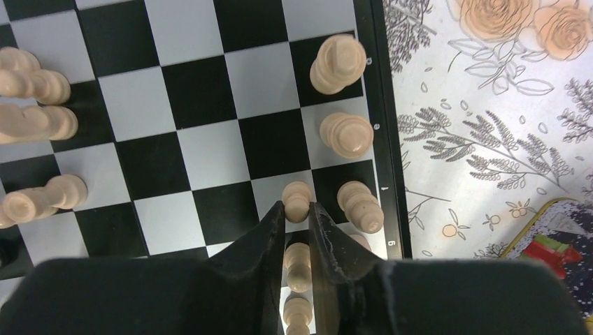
The photo places the tan pawn at pixel (297,195) at a depth of 0.14 m.
The camera is separated from the surface at (450,30) by 0.16 m.
The depth of the surface at (381,146) is 0.15 m.
From where the picture was taken, the surface at (543,175) is about 0.17 m away.
Measured in 3D, the distance from the tan pawn at pixel (297,195) to the surface at (60,209) is 0.13 m.
